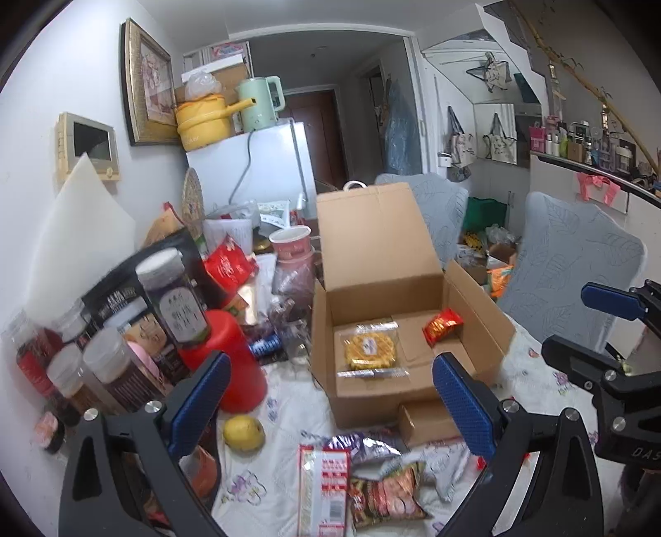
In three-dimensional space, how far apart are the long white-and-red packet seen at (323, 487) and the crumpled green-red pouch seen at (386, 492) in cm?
Approx. 7.0 centimeters.

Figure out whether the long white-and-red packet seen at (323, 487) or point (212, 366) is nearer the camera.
Point (212, 366).

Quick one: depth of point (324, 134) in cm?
Approx. 344.1 centimeters.

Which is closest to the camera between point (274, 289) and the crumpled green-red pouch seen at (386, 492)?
The crumpled green-red pouch seen at (386, 492).

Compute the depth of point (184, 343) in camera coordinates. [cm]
Approx. 27.0 centimeters.

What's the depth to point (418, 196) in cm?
Approx. 80.8 centimeters.

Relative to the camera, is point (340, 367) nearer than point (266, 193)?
Yes.

